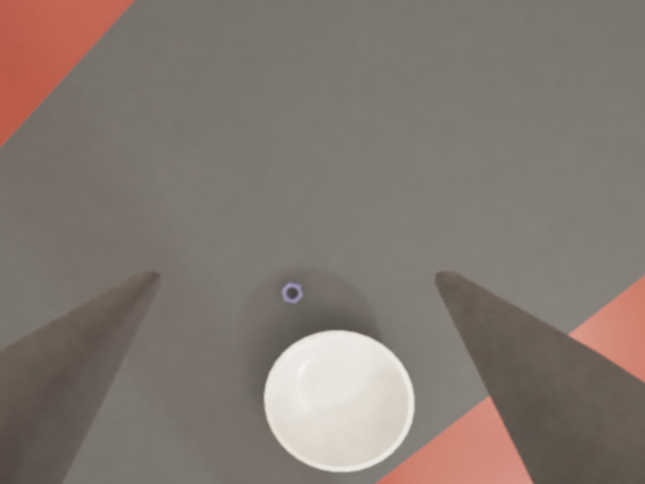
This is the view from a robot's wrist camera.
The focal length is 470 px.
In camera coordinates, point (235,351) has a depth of 13.2 inches.
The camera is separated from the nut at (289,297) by 12.7 inches.
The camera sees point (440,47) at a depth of 11.8 inches.
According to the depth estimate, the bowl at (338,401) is 13.1 inches from the camera.
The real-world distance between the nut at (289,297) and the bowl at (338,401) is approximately 3.3 inches.
